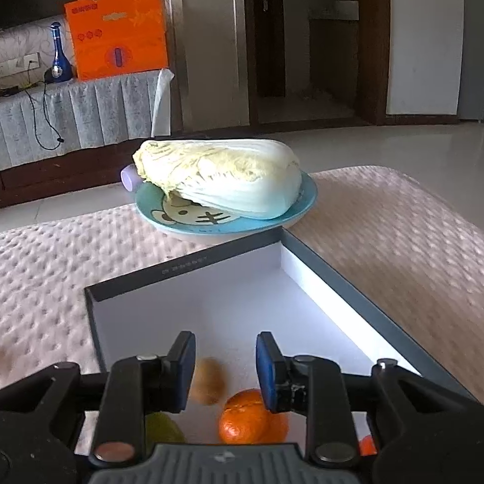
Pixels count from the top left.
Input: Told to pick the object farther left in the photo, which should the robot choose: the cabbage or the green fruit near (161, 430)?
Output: the green fruit
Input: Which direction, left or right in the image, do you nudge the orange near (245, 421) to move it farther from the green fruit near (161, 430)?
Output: right
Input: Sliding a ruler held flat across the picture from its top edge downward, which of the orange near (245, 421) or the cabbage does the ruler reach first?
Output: the cabbage
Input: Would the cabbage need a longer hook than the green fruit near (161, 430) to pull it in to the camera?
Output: yes
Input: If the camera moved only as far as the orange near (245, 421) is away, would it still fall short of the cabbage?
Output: yes
